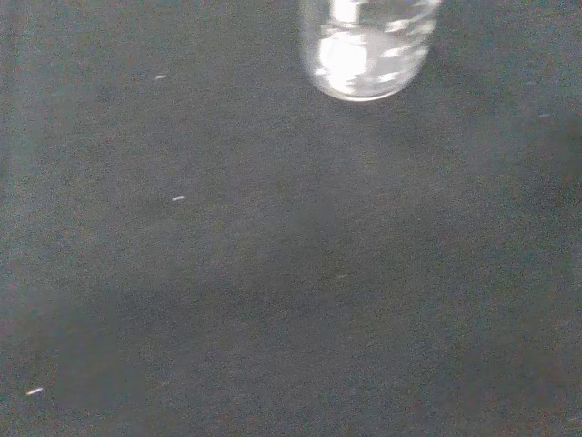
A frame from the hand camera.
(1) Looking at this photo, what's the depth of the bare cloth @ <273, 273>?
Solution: about 7.5 in
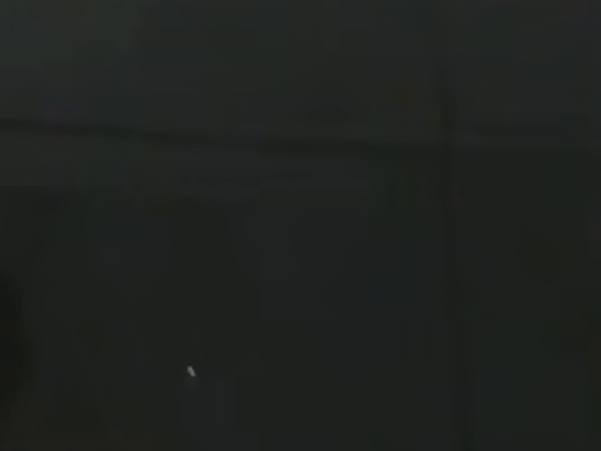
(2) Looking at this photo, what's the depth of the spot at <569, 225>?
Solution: about 24.0 in
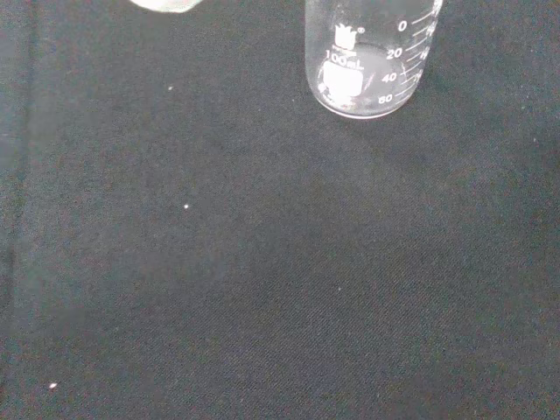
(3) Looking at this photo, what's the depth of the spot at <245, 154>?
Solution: about 8.8 in
